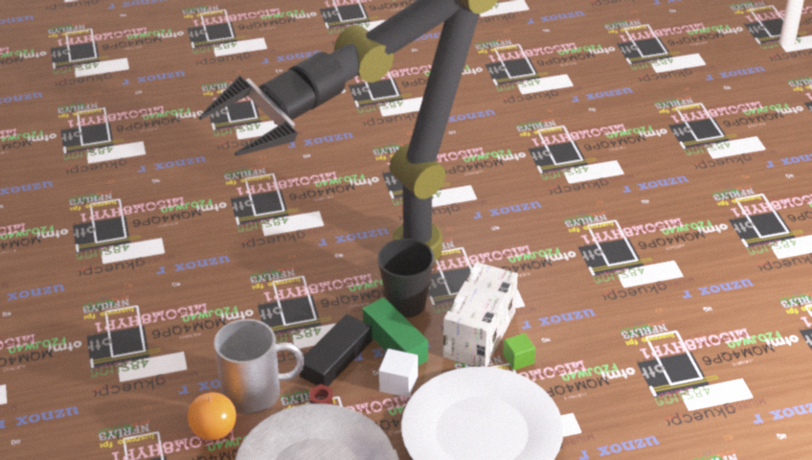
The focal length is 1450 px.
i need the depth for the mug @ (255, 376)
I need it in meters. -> 1.97 meters.
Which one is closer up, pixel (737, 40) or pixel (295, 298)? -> Pixel (295, 298).
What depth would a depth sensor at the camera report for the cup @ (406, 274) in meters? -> 2.18 meters.
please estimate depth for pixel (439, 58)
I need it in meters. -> 2.05 meters.
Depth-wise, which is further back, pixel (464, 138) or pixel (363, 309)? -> Pixel (464, 138).
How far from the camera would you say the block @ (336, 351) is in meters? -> 2.06 meters.
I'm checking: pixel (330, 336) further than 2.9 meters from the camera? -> No.
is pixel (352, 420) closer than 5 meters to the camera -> Yes.
